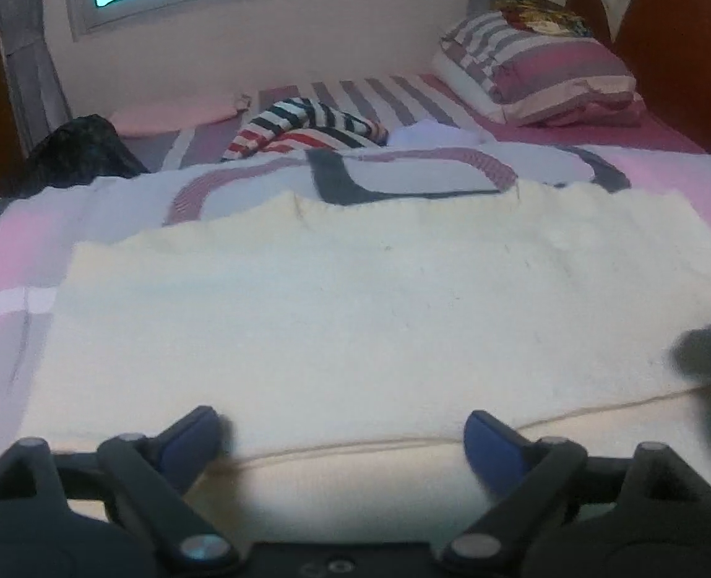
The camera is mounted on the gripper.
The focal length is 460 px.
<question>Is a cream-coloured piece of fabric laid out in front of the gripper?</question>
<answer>Yes, a cream-coloured piece of fabric is laid out in front of the gripper.</answer>
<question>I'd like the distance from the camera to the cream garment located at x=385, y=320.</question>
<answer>Approximately 201 mm.</answer>
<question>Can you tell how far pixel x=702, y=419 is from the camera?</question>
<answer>Its depth is about 145 mm.</answer>
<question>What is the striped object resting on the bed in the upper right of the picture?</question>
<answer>It is a striped pillow.</answer>
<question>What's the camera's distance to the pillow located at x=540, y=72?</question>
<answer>1116 mm, roughly.</answer>
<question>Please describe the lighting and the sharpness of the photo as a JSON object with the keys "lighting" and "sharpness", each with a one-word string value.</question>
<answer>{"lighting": "dim", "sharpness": "soft"}</answer>
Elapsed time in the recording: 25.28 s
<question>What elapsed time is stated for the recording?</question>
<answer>25.28 s</answer>
